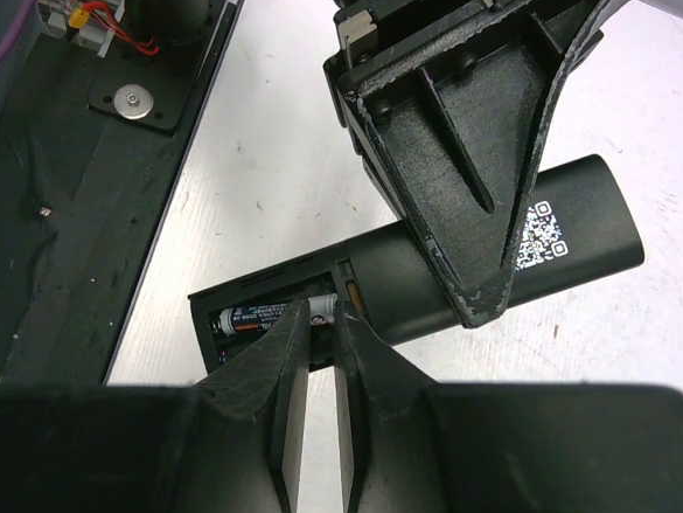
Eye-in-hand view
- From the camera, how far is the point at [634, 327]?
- Around 43.0 centimeters
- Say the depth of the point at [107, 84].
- Around 35.4 centimeters
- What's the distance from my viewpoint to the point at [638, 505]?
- Around 3.0 centimeters
